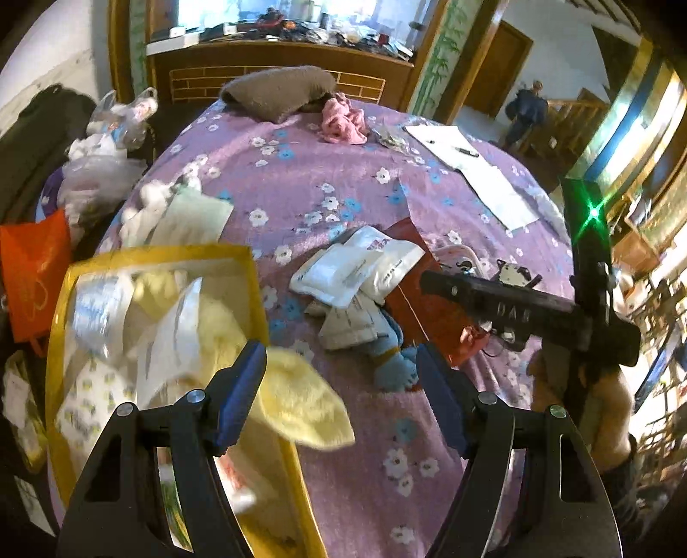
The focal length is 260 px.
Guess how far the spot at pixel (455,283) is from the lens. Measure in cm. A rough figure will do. 18 centimetres
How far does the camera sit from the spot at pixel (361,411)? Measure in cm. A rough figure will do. 20 centimetres
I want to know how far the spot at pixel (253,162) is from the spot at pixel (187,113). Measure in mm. 862 millimetres
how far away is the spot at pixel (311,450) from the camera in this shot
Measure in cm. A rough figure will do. 17 centimetres
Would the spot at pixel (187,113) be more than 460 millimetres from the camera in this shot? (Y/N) Y
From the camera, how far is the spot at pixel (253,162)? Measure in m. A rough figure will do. 0.34 metres
